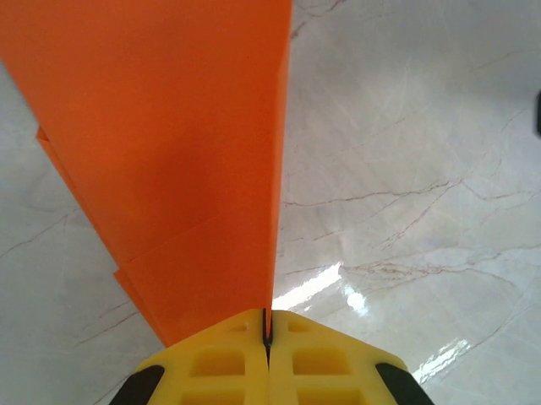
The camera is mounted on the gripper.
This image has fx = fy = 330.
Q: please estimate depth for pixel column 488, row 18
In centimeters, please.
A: Somewhere near 13.8 cm.
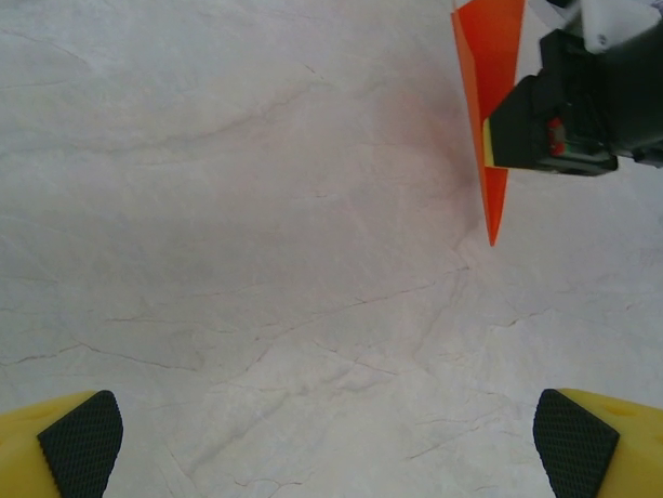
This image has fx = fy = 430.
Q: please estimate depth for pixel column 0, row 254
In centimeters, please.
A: Somewhere near 21.5 cm.
